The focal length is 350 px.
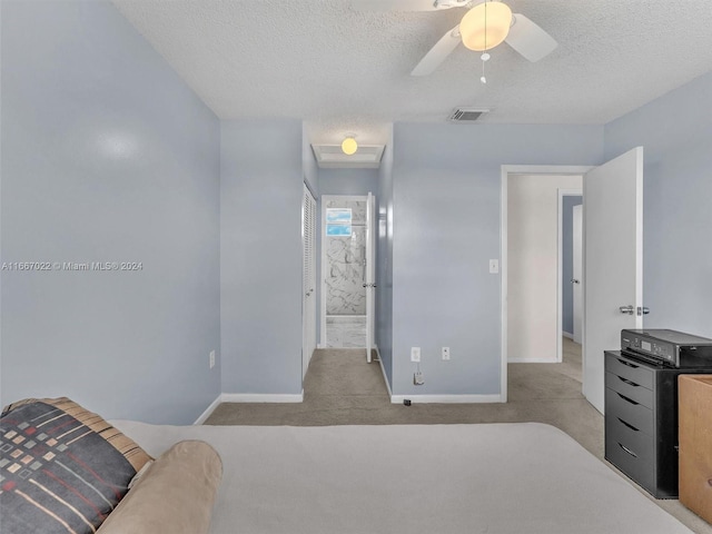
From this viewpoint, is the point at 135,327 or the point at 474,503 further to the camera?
the point at 135,327

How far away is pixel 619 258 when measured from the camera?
265 cm

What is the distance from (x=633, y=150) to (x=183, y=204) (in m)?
3.19

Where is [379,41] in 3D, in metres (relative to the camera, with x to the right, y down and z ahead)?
(0.14, -1.28, 1.99)

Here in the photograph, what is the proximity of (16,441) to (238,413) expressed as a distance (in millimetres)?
2397

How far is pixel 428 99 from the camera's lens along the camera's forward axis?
2.70 m

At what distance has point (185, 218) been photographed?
2.43 m

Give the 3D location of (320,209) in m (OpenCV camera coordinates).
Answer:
(-0.48, -0.79, 4.79)

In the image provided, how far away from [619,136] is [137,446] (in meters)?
3.93

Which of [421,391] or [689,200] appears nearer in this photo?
[689,200]

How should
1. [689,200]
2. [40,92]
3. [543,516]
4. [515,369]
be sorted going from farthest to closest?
[515,369] > [689,200] > [40,92] > [543,516]

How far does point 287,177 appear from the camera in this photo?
3.17 metres

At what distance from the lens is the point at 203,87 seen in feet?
8.32

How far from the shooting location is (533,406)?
3.08m

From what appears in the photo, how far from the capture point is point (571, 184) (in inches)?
177

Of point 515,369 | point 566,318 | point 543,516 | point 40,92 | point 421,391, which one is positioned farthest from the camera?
point 566,318

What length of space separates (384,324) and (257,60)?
9.10ft

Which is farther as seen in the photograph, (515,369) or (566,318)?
(566,318)

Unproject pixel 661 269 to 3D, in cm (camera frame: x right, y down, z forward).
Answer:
(229, 2, 262)

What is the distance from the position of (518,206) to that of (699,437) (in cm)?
321

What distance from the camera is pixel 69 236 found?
140 centimetres

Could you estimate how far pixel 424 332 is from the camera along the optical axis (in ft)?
10.4

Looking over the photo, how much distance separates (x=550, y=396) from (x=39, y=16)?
13.7ft
